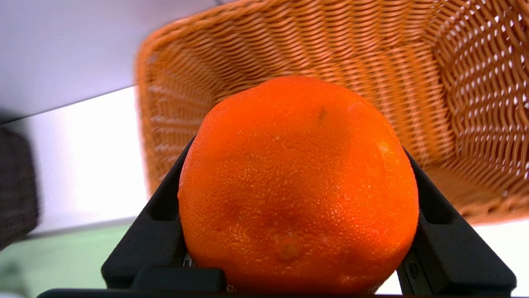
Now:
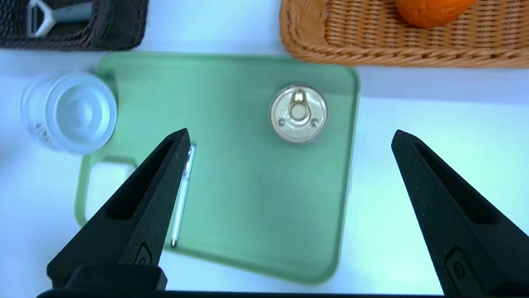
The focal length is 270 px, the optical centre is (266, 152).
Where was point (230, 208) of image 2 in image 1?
out of view
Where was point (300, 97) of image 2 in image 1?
hidden
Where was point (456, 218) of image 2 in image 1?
on the gripper
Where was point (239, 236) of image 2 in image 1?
out of view
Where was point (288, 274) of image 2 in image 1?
out of view
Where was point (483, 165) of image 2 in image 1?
hidden
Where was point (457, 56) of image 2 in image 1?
hidden
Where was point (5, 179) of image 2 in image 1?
out of view
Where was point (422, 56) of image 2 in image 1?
hidden
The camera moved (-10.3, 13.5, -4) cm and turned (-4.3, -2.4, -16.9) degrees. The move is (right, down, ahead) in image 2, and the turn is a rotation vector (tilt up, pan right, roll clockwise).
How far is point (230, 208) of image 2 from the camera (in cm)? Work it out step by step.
In image 1: out of view, so can't triangulate
Estimated depth ≈ 34.9 cm
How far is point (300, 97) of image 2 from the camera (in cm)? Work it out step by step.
In image 1: hidden, so can't triangulate
Estimated depth ≈ 29.8 cm
